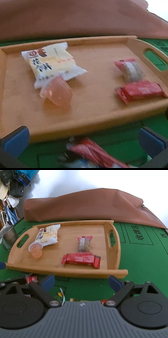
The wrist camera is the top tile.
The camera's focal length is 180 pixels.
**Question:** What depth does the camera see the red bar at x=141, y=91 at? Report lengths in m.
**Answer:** 0.271m

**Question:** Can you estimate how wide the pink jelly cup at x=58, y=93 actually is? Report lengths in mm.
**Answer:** 34mm

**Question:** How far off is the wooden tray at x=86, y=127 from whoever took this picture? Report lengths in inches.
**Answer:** 8.5in

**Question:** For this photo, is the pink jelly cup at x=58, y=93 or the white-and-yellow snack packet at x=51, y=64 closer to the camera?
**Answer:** the pink jelly cup

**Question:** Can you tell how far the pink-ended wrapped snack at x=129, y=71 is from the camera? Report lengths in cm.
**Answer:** 30.2cm

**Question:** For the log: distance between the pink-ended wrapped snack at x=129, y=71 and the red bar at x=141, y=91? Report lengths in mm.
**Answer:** 47mm

